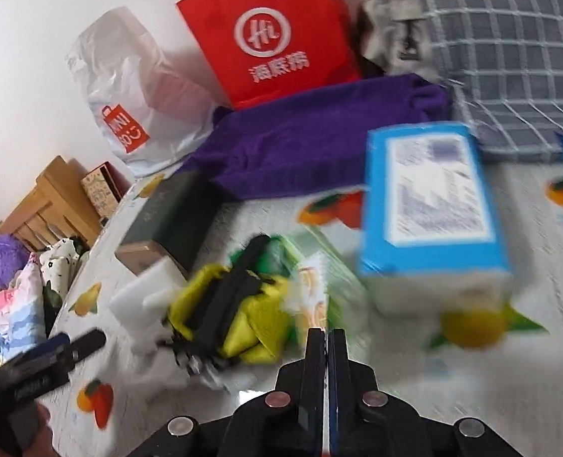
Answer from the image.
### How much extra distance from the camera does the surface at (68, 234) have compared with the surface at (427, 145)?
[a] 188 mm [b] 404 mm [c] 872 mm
c

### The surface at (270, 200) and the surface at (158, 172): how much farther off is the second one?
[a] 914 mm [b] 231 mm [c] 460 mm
b

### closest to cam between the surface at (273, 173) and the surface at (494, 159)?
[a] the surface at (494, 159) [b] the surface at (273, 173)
a

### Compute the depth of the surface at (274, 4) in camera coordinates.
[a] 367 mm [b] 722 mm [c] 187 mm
a

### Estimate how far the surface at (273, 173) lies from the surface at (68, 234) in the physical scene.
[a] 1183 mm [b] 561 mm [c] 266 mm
a

